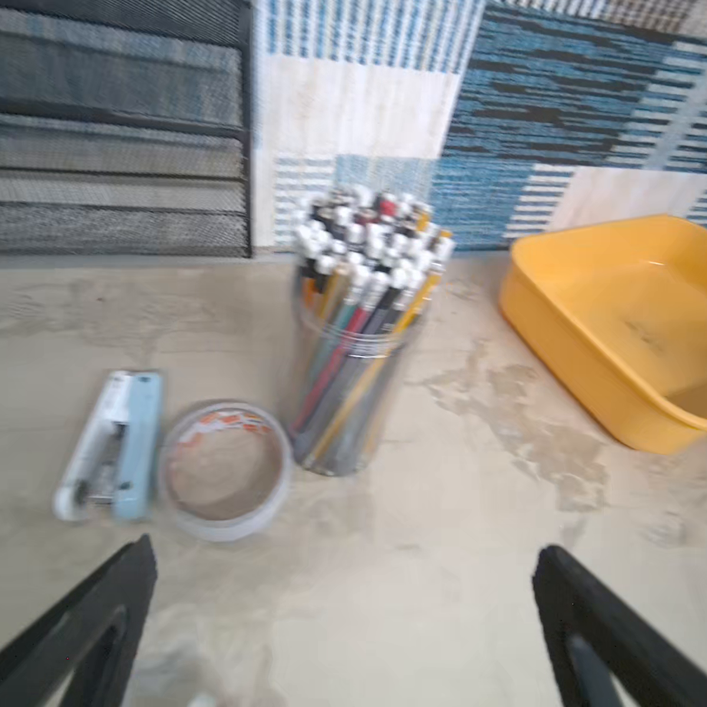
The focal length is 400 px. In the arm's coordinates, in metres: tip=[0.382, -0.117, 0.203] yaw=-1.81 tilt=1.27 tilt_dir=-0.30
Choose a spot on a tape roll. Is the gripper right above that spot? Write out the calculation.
Tape roll: at (230, 472)
Going straight down, the gripper lands at: (297, 684)
Error right in the image ≈ -0.061 m
Error up in the image ≈ 0.117 m
Image right, in the arm's axes = (cos(yaw), sin(yaw)) = (cos(-1.81), sin(-1.81)) = (-0.237, -0.972)
Image up, in the arm's axes = (-sin(yaw), cos(yaw)) = (0.972, -0.237)
Move = error right × image right + error up × image up = -0.061 × (-0.237, -0.972) + 0.117 × (0.972, -0.237) = (0.128, 0.032) m
Target = tip + move = (0.382, -0.117) + (0.128, 0.032) = (0.510, -0.085) m
Distance to move = √(0.128² + 0.032²) = 0.132 m
Lined up (within 0.02 m)? 0.132 ≥ 0.02, so no
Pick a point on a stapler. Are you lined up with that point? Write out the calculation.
Stapler: at (112, 447)
Going straight down, the gripper lands at: (297, 684)
Error right in the image ≈ -0.141 m
Error up in the image ≈ 0.119 m
Image right, in the arm's axes = (cos(yaw), sin(yaw)) = (cos(-1.81), sin(-1.81)) = (-0.237, -0.972)
Image up, in the arm's axes = (-sin(yaw), cos(yaw)) = (0.972, -0.237)
Move = error right × image right + error up × image up = -0.141 × (-0.237, -0.972) + 0.119 × (0.972, -0.237) = (0.149, 0.109) m
Target = tip + move = (0.382, -0.117) + (0.149, 0.109) = (0.531, -0.008) m
Distance to move = √(0.149² + 0.109²) = 0.185 m
Lined up (within 0.02 m)? 0.185 ≥ 0.02, so no
